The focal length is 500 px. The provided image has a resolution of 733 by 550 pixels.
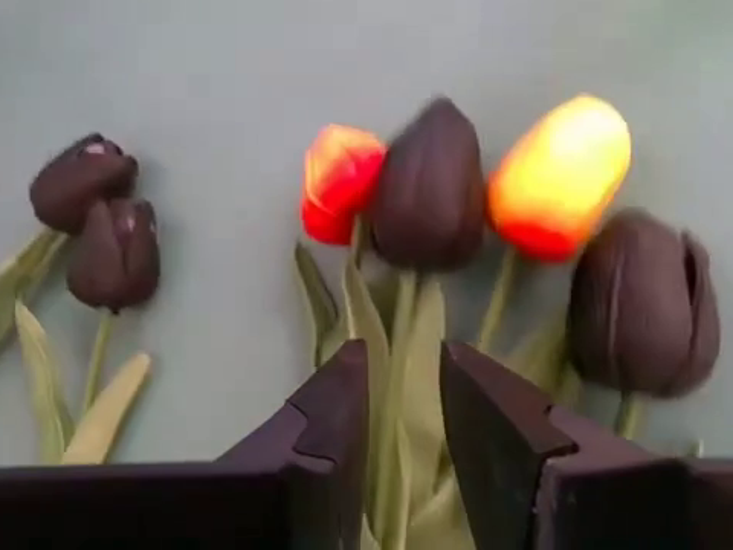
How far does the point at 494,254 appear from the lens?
15.4cm

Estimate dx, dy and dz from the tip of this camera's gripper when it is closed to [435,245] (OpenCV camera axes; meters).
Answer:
(0.008, -0.026, 0.023)

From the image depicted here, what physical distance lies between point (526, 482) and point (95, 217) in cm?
19.1

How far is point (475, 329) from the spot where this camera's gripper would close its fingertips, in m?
0.050

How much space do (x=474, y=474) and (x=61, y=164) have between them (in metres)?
0.212

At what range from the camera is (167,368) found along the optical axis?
0.665 ft

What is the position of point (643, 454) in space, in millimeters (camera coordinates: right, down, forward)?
(35, 23, 62)

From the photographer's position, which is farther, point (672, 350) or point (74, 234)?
point (74, 234)

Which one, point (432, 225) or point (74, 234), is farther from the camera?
point (74, 234)

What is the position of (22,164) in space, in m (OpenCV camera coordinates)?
(-0.190, -0.061, 0.270)

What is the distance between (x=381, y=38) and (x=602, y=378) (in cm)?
14.6

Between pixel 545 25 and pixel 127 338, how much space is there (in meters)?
0.204

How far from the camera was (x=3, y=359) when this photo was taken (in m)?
0.245

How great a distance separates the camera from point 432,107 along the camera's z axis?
0.137 meters

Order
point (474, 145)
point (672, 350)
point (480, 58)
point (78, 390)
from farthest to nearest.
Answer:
point (78, 390) > point (480, 58) > point (474, 145) > point (672, 350)

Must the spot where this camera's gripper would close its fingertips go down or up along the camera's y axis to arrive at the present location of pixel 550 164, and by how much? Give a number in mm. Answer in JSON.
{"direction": "up", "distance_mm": 47}

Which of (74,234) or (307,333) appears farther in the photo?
(74,234)

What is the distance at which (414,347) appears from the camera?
0.468ft

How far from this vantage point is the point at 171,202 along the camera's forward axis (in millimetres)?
220

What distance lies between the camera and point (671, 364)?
11.4 cm

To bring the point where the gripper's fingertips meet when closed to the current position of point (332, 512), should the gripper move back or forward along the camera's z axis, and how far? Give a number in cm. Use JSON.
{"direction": "back", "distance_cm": 5.8}

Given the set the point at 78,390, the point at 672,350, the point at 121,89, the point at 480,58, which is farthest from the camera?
the point at 121,89

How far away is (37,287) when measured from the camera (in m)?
0.241

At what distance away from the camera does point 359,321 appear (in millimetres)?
151

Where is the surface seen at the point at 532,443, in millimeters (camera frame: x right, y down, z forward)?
(21, 22, 63)

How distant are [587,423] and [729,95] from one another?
0.125 m

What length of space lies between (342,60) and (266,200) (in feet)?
0.210
